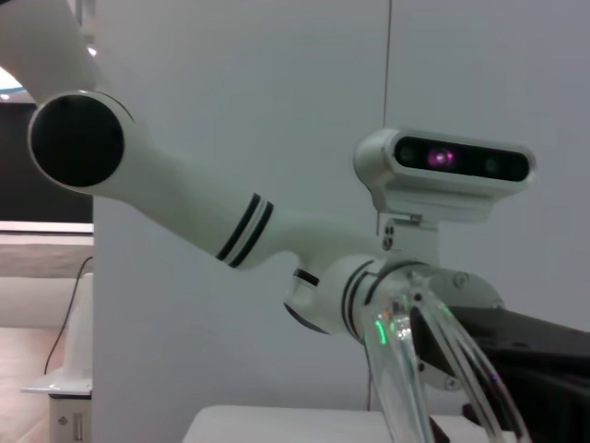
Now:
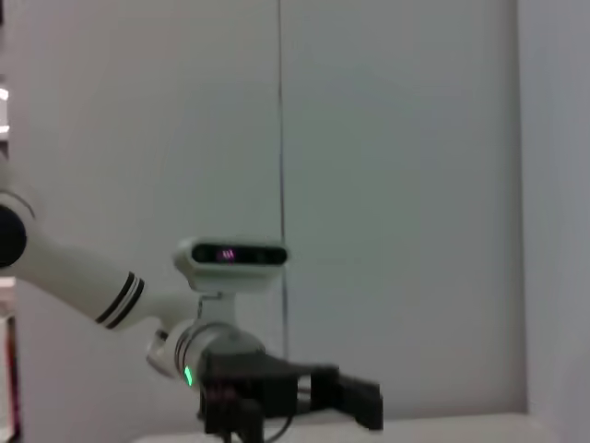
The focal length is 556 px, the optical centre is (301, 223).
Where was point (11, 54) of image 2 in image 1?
out of view
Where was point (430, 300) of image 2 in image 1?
[551, 283]
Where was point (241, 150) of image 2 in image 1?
[337, 97]
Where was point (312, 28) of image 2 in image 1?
out of view
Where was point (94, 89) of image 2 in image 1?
[181, 23]
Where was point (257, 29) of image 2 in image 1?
out of view
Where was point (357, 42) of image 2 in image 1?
out of view
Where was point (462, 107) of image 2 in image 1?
out of view
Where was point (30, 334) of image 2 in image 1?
[107, 285]
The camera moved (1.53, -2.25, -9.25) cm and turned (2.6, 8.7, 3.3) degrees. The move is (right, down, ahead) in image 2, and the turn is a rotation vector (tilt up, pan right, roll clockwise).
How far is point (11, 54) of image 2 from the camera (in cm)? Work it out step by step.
Match in image 1: out of view, so can't triangulate
Estimated depth ≈ 77.2 cm
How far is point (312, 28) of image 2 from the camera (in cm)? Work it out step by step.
Match in image 1: out of view, so can't triangulate
Estimated depth ≈ 81.1 cm
